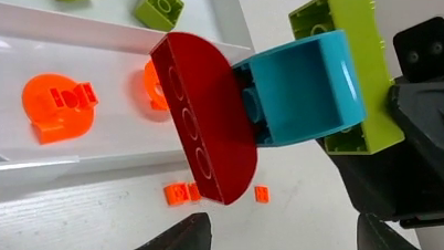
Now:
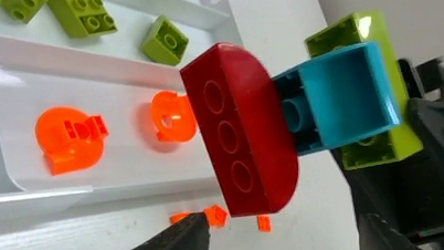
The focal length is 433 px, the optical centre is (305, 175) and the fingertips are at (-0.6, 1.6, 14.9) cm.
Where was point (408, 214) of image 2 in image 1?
[409, 195]
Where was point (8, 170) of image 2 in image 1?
out of view
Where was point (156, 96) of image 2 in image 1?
[148, 63]
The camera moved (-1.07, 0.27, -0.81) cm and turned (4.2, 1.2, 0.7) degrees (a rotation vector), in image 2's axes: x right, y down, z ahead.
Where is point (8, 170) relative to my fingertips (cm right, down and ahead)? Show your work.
Same point in image 1: out of view, so can't triangulate
Estimated depth ≈ 22.9 cm
Right of the camera ≈ -15.9 cm
Down from the camera ≈ -0.2 cm
From the fingertips = (right, down, depth) - fingertips = (-15.9, -0.2, 22.9) - (-0.6, 1.6, 14.9) = (-15.3, -1.8, 8.0) cm
Between the fingers? no
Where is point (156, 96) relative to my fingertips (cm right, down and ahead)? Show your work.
Same point in image 1: (148, 63)
Lens distortion: small
Without the rotation = (148, 63) rotated by (-4.2, -1.2, -0.7) degrees = (139, 98)
Parallax in x = 139 - 156 = -17 px
Pixels from centre = 139 - 305 = -166 px
Depth = (focal length × move right - pixels from centre × move ahead) / parallax = (433 × (-1.07) - (-166) × (-0.81)) / (-17) = (-463.31 - 134.46) / (-17) = -597.77 / (-17) = 35.2 cm
Right of the camera = (x - centre x) × depth / focal length = (156 - 305) × 35.2 / 433 = -12.1 cm
Down from the camera = (y - centre y) × depth / focal length = (96 - 175) × 35.2 / 433 = -6.4 cm
From the fingertips = (right, down, depth) - fingertips = (-12.1, -6.4, 35.2) - (-0.6, 1.6, 14.9) = (-11.5, -8.0, 20.3) cm
Between the fingers? no
